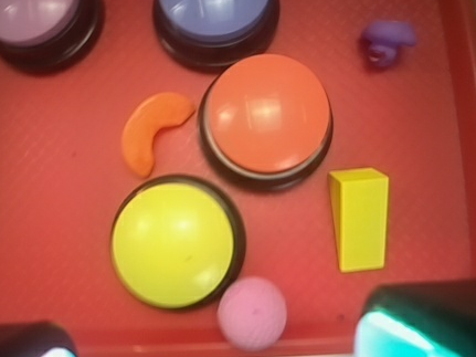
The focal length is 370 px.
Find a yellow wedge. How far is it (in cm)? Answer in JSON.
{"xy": [361, 219], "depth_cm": 23.0}
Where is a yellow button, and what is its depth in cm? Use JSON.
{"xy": [175, 242], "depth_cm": 20.7}
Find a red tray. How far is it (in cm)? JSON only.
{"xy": [17, 308], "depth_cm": 25.0}
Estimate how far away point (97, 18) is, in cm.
25.4
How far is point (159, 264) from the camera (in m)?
0.209
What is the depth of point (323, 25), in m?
0.256
